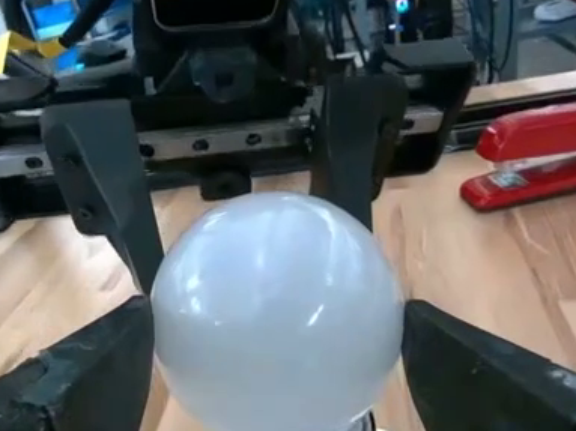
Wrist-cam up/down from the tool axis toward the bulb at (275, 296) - Up.
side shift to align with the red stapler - Right by 223 millimeters.
